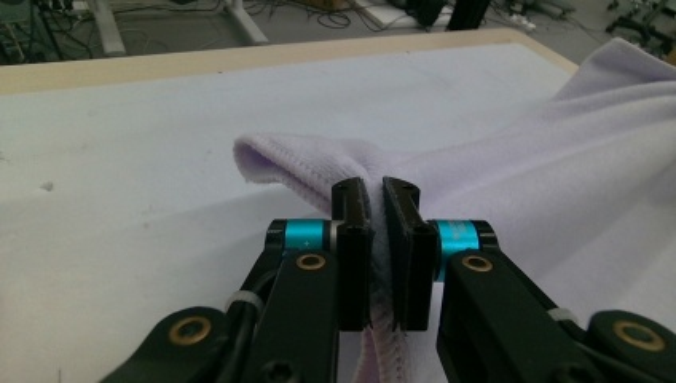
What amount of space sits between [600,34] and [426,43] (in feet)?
10.567

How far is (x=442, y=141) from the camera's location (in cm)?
27.4

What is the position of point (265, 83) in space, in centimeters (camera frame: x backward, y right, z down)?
(-28.4, -6.0, -8.8)

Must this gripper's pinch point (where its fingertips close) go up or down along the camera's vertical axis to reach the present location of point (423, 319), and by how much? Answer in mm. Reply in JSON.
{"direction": "down", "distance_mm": 23}

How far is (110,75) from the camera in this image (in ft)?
0.859

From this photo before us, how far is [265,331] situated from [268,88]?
254 mm

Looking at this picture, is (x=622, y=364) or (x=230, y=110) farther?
(x=230, y=110)

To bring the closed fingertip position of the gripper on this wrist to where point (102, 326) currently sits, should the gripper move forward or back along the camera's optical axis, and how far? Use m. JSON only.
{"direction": "forward", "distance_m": 0.029}

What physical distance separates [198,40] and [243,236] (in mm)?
1665

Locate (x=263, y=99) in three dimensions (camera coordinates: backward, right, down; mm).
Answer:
(-269, -58, -71)

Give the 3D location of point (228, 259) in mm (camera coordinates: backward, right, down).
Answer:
(-174, -55, 34)

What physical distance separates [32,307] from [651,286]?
1.070ft

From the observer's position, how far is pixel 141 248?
0.555 feet

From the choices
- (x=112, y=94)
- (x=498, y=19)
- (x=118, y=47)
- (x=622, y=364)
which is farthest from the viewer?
(x=498, y=19)

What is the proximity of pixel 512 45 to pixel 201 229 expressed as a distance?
0.457 meters

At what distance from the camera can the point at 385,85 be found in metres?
0.317

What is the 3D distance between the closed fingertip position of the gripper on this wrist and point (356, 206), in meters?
0.024

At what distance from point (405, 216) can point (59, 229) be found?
0.174m

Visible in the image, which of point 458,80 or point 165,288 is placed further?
point 458,80

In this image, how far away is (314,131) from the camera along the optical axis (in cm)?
25.4

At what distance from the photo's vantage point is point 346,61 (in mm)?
335

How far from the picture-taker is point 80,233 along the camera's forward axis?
0.168 metres

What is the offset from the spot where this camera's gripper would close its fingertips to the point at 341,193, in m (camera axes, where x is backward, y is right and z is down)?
(0.014, -0.009, -0.007)

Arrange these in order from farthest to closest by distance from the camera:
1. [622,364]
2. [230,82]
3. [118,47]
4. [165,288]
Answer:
[118,47] → [230,82] → [165,288] → [622,364]

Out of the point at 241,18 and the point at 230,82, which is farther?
the point at 241,18

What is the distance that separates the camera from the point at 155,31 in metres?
1.561

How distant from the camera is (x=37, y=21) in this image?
1.169 meters
